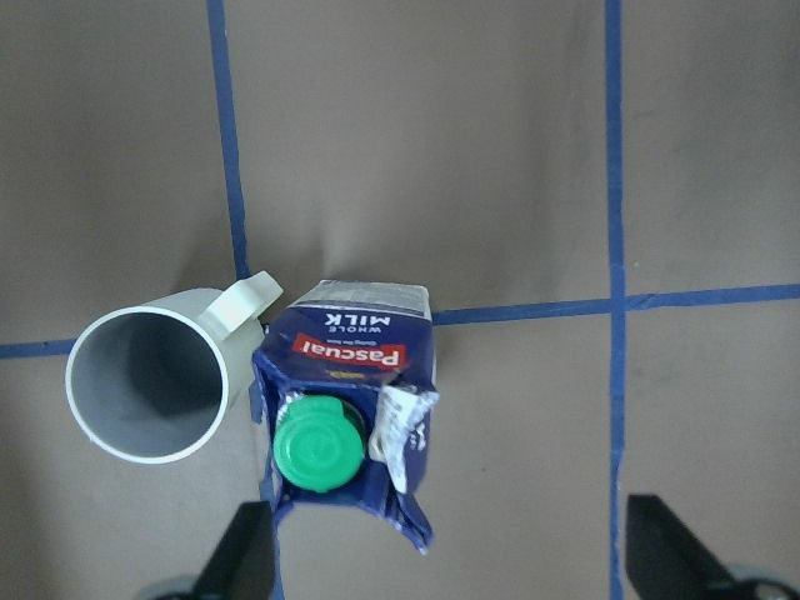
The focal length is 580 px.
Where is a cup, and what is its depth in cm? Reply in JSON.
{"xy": [156, 371], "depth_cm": 37.4}
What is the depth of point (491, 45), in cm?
35.8
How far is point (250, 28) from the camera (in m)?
0.355
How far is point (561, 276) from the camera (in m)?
0.381
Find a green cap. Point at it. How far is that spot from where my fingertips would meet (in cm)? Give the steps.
Where the fingertips would meet: at (446, 513), depth ~ 16.0 cm
Green cap: at (318, 444), depth ~ 19.2 cm
Ahead = object depth - fingertip depth = 19.2 - 16.0 = 3.2 cm
Right of the fingertips ~ -4.0 cm
Down from the fingertips ~ -1.1 cm
Total distance = sqrt(ahead**2 + right**2 + down**2) = sqrt(3.2**2 + (-4.0)**2 + (-1.1)**2) = 5.2 cm
